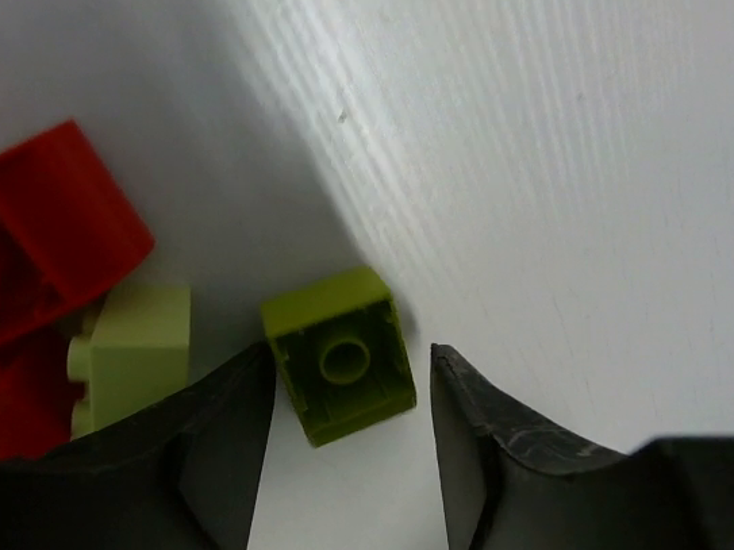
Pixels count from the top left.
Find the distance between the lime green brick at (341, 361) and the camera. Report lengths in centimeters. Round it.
Close to 14 cm.
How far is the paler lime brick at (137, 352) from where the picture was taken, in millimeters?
It's 110 mm away.
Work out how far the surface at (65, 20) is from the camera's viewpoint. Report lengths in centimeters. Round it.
About 11 cm from the camera.
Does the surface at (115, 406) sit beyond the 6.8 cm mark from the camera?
yes
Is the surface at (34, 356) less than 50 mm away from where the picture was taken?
no
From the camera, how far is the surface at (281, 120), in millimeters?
130 mm, roughly.
